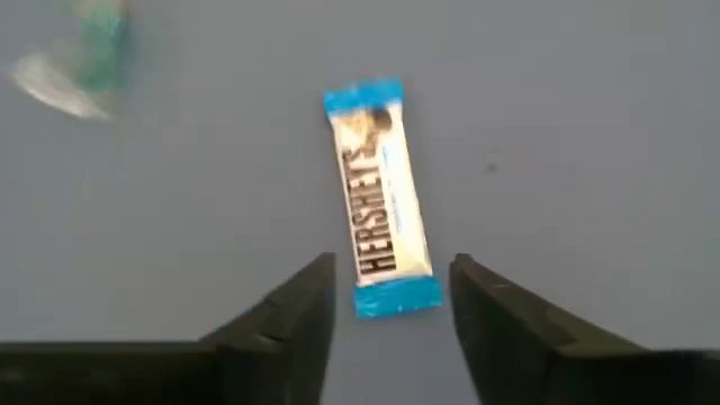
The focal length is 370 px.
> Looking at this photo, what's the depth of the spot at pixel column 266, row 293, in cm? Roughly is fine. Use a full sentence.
The camera is separated from the spot at pixel column 266, row 293 by 15 centimetres.
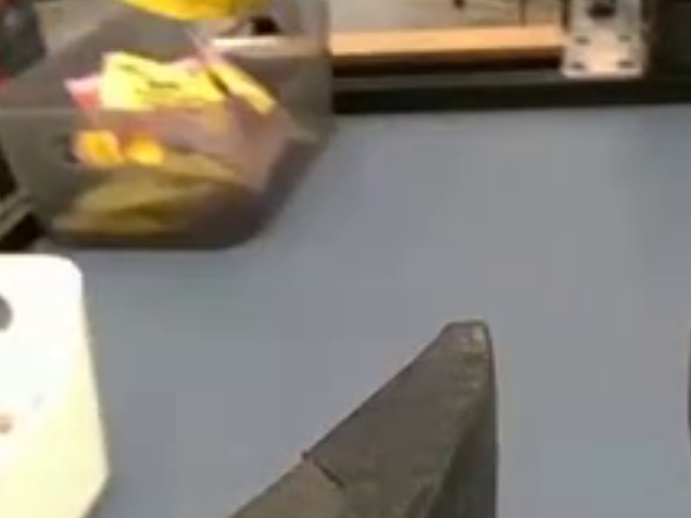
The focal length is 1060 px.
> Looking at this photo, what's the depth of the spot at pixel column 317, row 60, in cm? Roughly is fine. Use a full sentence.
The camera is separated from the spot at pixel column 317, row 60 by 62 centimetres.
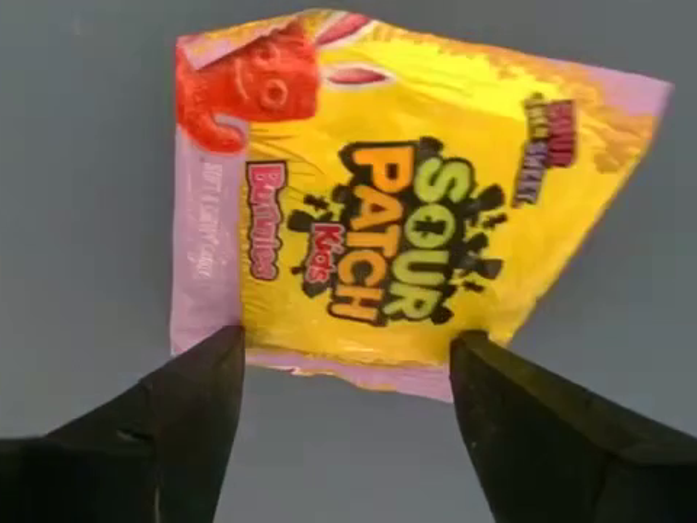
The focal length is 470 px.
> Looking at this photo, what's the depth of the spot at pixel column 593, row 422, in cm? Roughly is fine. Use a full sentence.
The camera is separated from the spot at pixel column 593, row 422 by 7 centimetres.
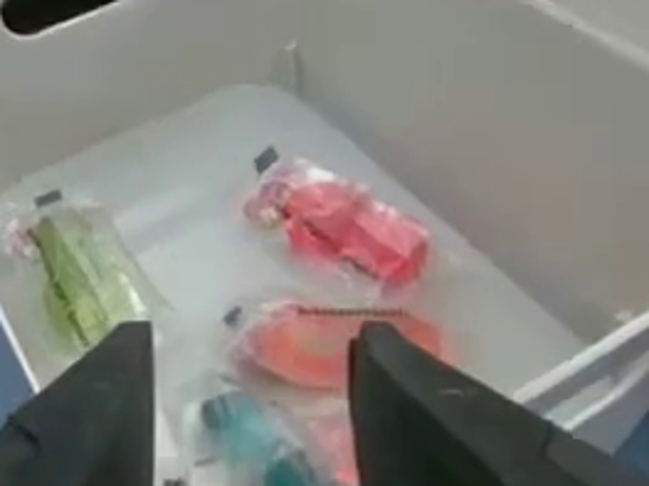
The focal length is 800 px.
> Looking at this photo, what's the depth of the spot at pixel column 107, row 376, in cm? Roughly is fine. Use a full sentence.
The camera is separated from the spot at pixel column 107, row 376 by 8 centimetres.
